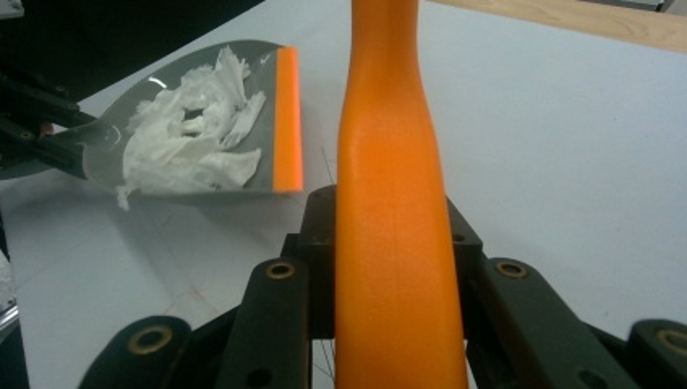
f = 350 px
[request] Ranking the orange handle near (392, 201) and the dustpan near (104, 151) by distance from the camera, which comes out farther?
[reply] The dustpan.
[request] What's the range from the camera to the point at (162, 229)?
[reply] Approx. 27.5 centimeters.
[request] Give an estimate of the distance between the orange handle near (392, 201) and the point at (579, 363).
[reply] Approx. 4.2 centimeters.
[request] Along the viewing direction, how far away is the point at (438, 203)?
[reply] Approx. 7.7 centimeters.
